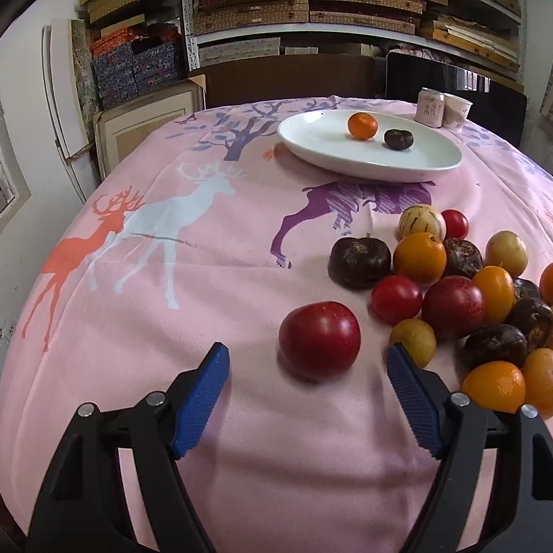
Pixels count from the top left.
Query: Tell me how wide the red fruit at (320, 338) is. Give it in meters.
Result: Roughly 0.040 meters.
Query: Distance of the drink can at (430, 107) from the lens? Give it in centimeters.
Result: Roughly 43.8 centimeters.
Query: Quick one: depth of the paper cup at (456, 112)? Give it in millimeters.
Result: Roughly 433 millimeters.
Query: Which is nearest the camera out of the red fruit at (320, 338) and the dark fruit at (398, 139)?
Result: The red fruit.
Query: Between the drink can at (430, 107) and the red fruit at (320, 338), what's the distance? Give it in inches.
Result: Roughly 23.0 inches.
